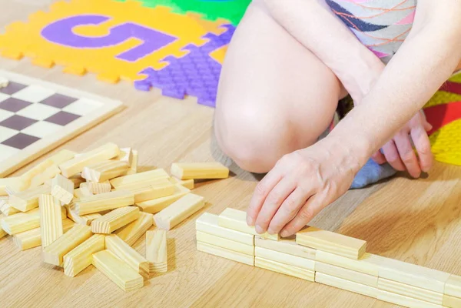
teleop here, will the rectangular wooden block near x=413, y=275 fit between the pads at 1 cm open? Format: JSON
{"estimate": false}

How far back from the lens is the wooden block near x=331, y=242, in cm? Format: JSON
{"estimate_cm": 108.8}

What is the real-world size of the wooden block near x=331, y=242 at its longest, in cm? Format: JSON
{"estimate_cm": 7.2}

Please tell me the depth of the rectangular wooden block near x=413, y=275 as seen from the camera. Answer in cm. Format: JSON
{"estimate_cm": 106.4}

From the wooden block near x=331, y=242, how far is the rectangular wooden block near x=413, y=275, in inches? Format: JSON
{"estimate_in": 3.4}

